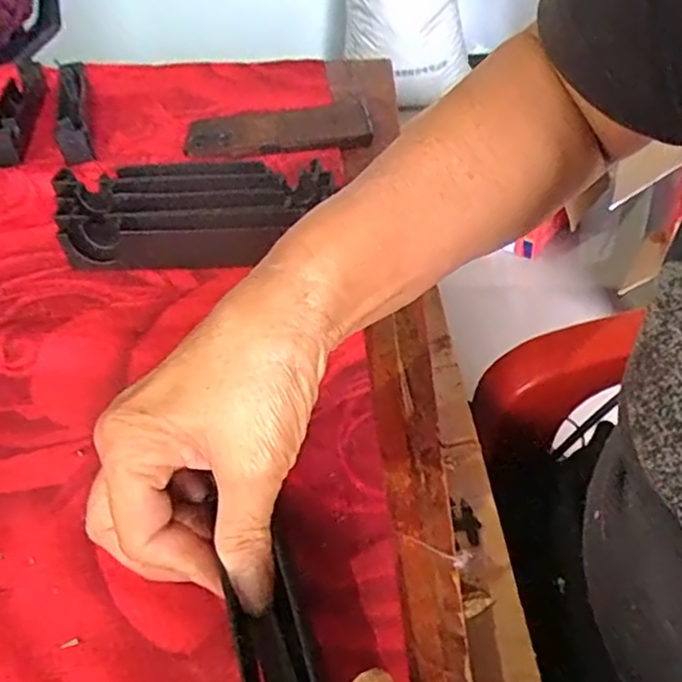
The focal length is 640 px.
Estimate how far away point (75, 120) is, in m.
0.589
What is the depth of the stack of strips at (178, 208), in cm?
45.5
